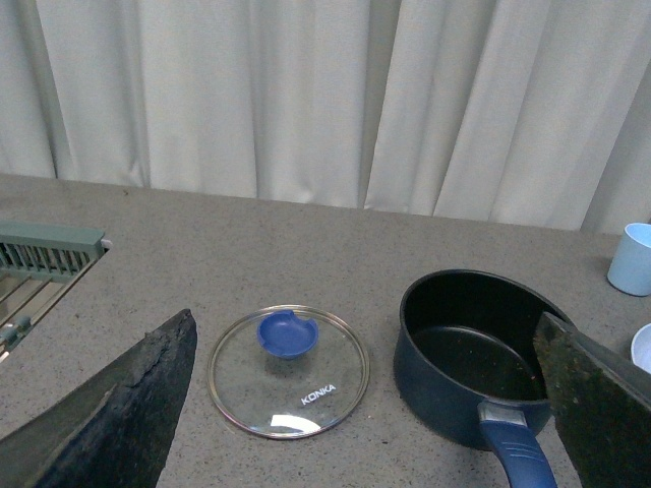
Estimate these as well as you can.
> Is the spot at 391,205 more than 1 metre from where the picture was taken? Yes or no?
no
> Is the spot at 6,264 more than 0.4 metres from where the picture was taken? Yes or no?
yes
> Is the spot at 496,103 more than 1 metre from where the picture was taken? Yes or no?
no
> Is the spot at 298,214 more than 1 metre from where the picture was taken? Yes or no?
no
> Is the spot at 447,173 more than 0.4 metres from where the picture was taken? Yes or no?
yes
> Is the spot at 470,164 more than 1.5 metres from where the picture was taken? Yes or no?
no
